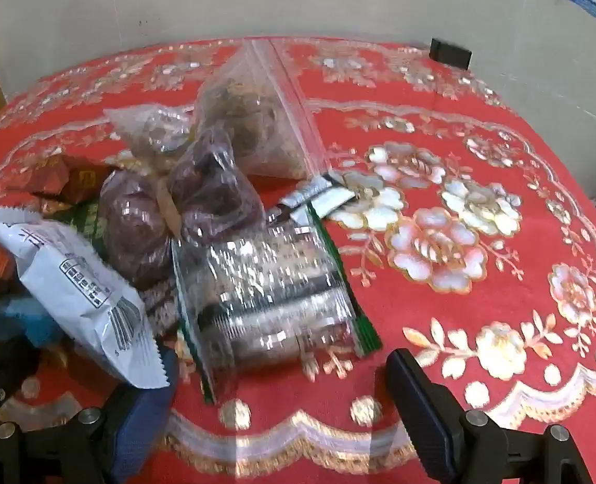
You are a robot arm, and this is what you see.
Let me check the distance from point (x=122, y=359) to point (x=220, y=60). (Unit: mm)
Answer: Around 403mm.
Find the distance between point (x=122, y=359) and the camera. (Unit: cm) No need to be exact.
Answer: Around 8cm.
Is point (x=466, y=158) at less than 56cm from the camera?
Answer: Yes.
